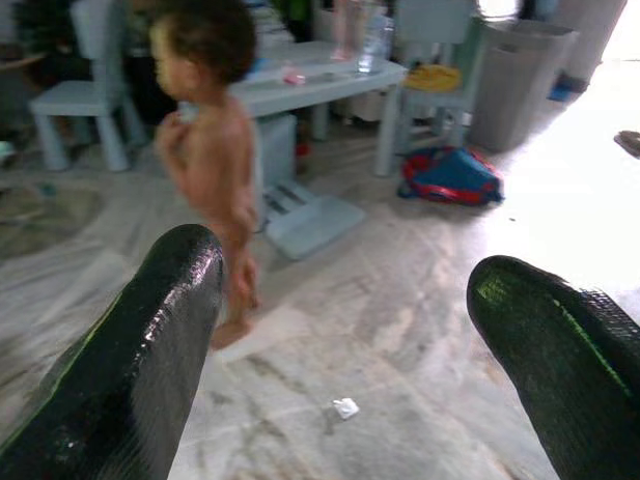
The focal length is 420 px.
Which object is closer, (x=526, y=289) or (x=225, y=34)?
(x=526, y=289)

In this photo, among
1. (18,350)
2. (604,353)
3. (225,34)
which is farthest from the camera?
(18,350)

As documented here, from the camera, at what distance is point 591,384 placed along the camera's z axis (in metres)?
0.07

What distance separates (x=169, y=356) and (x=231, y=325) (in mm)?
1029

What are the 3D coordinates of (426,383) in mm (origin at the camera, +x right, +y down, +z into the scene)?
(257, 344, 1012)

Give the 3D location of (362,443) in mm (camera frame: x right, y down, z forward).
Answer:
(90, 432, 895)

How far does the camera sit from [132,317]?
0.219 ft

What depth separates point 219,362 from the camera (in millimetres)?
1018

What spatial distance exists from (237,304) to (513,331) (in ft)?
3.21

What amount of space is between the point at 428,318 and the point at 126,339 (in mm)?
1169

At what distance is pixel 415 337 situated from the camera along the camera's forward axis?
1.11 meters

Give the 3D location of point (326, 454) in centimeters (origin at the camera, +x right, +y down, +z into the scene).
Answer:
(1.3, 44.6, 87.5)

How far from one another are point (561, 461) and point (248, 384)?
97.6 cm

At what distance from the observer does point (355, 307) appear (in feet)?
3.87

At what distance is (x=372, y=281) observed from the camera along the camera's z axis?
1264 millimetres

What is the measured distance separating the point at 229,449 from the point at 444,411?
0.48 meters

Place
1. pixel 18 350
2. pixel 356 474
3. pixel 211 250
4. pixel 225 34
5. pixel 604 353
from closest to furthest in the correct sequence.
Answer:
pixel 604 353 < pixel 211 250 < pixel 225 34 < pixel 356 474 < pixel 18 350

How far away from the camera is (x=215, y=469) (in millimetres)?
843

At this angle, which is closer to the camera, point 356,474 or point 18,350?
point 356,474

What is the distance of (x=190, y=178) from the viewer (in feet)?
2.60

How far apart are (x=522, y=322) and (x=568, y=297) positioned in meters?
0.01

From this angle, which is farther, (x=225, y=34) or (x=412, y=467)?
(x=412, y=467)

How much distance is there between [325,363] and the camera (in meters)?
1.03
